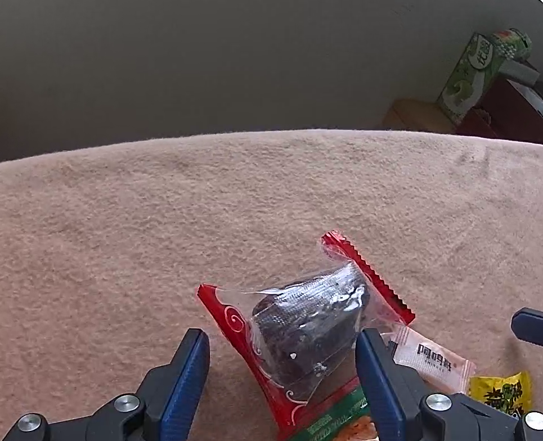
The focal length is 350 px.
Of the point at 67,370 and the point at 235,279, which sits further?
the point at 235,279

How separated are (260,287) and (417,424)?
9.2cm

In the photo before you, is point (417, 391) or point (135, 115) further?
point (135, 115)

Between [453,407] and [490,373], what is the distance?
0.103m

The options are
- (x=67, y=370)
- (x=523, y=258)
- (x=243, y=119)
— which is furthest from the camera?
(x=243, y=119)

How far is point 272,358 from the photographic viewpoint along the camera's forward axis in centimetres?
10.2

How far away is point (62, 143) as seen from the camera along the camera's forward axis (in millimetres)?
607

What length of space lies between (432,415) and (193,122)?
0.703 metres

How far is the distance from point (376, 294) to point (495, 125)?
0.777 metres

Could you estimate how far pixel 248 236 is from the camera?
6.34 inches

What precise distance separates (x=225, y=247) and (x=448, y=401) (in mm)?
112

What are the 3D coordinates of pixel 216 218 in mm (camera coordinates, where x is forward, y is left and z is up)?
(164, 26, 1)

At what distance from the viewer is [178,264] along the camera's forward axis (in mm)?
146

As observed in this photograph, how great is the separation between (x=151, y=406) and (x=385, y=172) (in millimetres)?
187

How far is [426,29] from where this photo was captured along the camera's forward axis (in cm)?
63.5

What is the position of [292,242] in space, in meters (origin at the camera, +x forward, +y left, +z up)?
(0.163, -0.010, -0.010)

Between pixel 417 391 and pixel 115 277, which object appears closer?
pixel 417 391

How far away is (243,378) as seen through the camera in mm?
122

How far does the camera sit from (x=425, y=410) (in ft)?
0.223

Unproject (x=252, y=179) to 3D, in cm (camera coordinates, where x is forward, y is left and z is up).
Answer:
(18.4, 1.0, 2.2)

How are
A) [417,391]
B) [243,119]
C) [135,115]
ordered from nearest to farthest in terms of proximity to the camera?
[417,391], [135,115], [243,119]

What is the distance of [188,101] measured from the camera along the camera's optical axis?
2.124 feet

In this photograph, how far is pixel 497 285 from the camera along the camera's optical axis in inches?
6.81
